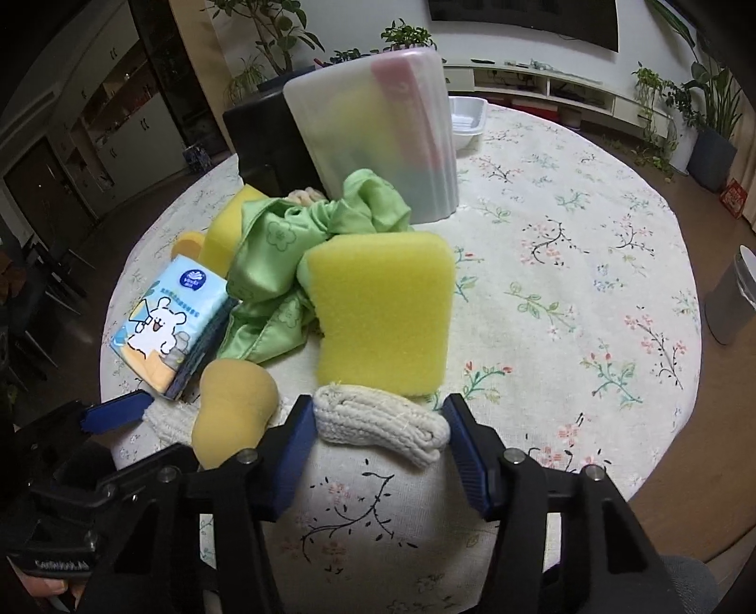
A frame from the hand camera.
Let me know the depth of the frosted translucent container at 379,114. About 13.6 cm.
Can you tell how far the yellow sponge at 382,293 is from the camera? Its depth is about 9.6 cm.
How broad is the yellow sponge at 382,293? 4.9 cm or so.
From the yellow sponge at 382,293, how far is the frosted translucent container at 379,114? It comes to 12.0 cm.
